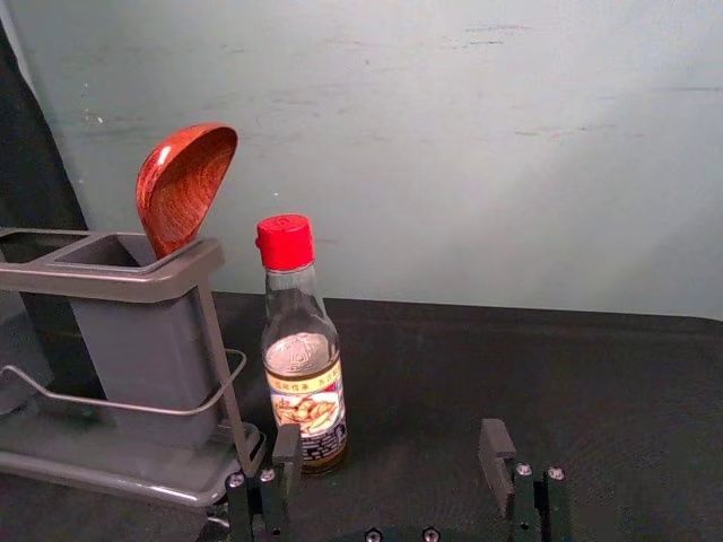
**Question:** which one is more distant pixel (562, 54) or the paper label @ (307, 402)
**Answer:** pixel (562, 54)

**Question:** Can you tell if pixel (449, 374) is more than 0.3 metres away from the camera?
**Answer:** yes

